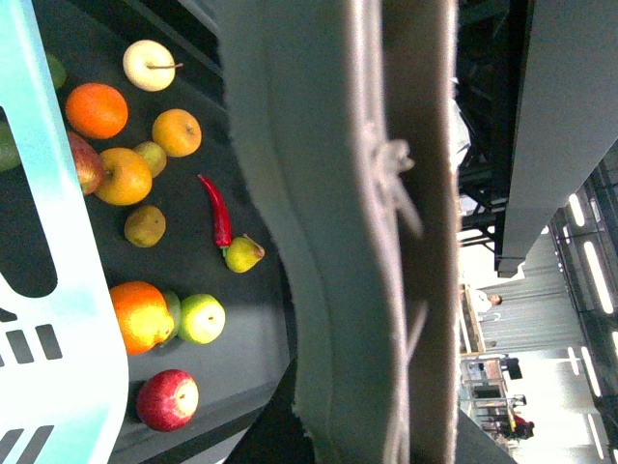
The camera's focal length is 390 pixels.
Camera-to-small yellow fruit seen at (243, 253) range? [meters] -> 0.757 meters
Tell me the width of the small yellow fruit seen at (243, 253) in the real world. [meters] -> 0.071 meters
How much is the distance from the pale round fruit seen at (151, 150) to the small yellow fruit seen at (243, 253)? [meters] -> 0.259 meters
